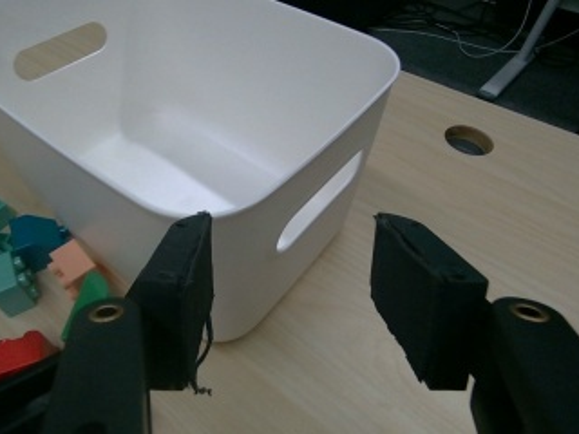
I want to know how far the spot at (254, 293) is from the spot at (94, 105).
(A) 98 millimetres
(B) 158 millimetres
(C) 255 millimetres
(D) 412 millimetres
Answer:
(C) 255 millimetres
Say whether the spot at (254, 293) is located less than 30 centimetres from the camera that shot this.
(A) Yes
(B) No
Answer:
(A) Yes
